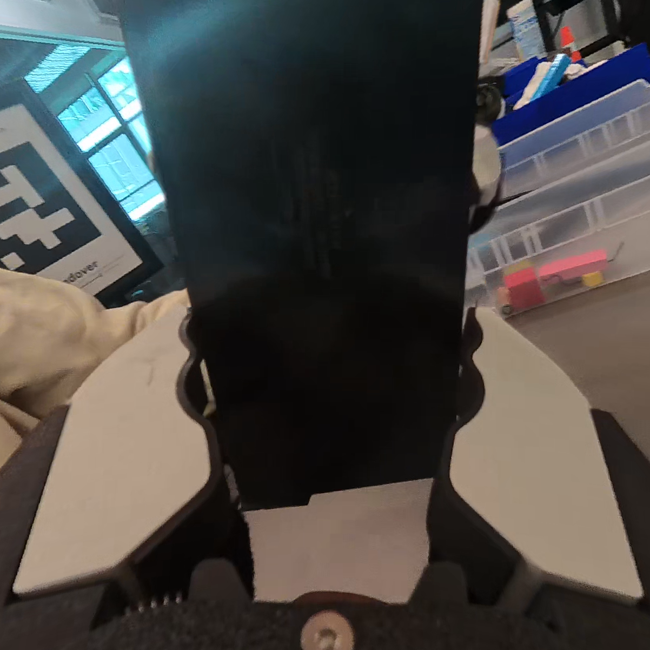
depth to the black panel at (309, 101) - 8.9 cm
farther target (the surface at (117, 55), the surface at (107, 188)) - the surface at (117, 55)
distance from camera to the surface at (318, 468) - 13.5 cm
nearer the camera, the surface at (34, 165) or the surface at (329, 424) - the surface at (329, 424)
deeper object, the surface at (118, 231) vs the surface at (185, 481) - the surface at (118, 231)
